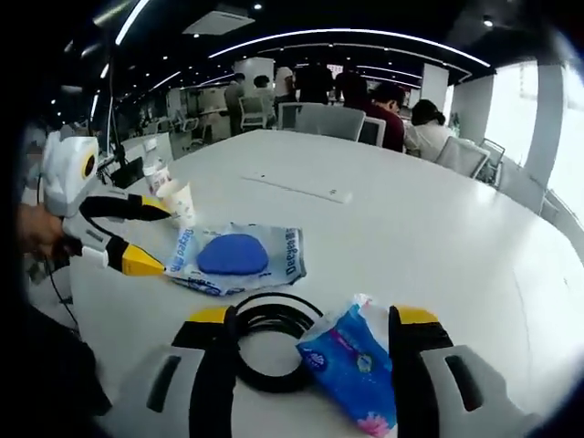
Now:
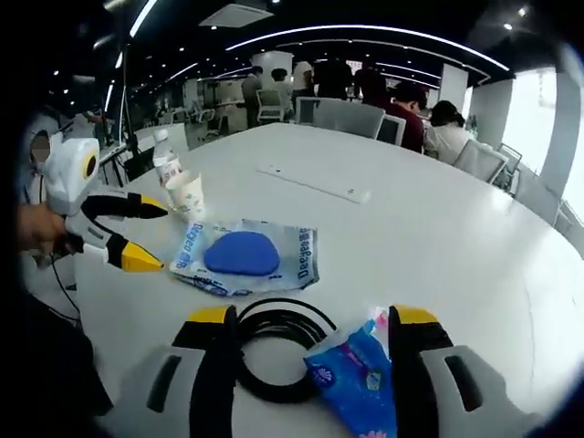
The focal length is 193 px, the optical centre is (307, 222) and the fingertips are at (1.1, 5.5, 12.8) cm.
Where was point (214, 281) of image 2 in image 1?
[208, 282]
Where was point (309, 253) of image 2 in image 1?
[296, 250]
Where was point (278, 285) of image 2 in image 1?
[268, 281]
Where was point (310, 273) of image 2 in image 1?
[297, 269]
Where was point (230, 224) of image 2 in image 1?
[219, 228]
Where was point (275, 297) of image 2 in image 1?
[265, 291]
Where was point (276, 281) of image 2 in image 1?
[266, 278]
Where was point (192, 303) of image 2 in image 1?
[188, 304]
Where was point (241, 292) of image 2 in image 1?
[234, 290]
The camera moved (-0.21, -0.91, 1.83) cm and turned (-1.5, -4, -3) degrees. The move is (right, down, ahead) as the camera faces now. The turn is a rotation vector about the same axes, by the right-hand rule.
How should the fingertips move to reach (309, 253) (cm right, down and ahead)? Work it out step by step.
Match in image 1: (296, 250)
Lens distortion: small
Without the rotation = (296, 250) rotated by (1.5, 4, 3) degrees = (308, 245)
Parallax in y = 245 - 253 = -8 px, too small to triangulate
Depth by eye ≈ 27.8 cm
Right of the camera = (x - centre x) × depth / focal length = (309 - 307) × 27.8 / 193 = 0.3 cm
Down from the camera = (y - centre y) × depth / focal length = (253 - 222) × 27.8 / 193 = 4.5 cm
Offset = (right, down, depth) - fingertips = (0.3, 4.5, 27.8) - (1.1, 5.5, 12.8) = (-0.8, -1.0, 15.0) cm
Between the fingers? no
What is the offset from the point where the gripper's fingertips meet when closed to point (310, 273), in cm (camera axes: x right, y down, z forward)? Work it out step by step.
Match in image 1: (297, 269)
Lens distortion: small
Without the rotation = (297, 269) rotated by (1.5, 4, 3) degrees = (308, 263)
Parallax in y = 263 - 273 = -10 px
Pixels from centre = 263 - 222 = 41 px
Depth = (focal length × move down - pixels from centre × move ahead) / parallax = (193 × (-0.91) - 41 × 1.83) / (-10) = (-175.63 - 75.03) / (-10) = -250.66 / (-10) = 25.1 cm
Right of the camera ≈ 0.4 cm
Down from the camera ≈ 6.8 cm
Offset = (right, down, depth) - fingertips = (0.4, 6.8, 25.1) - (1.1, 5.5, 12.8) = (-0.7, 1.3, 12.3) cm
Between the fingers? no
